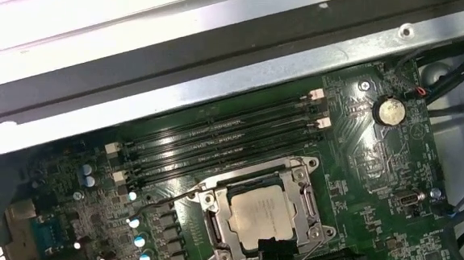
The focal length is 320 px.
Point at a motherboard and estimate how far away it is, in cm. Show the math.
Position in the image: (323, 163)
Opposite edges: (35, 253), (442, 180)
Size in pixels = √((442 − 35)² + (253 − 180)²) = 413 px
Real size ≈ 31.0 cm
Depth = focal length × real size ÷ size in pixels = 320 × 31.0 ÷ 413 = 24.0 cm
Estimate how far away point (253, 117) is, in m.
0.241
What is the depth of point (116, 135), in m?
0.239
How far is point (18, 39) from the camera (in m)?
0.257
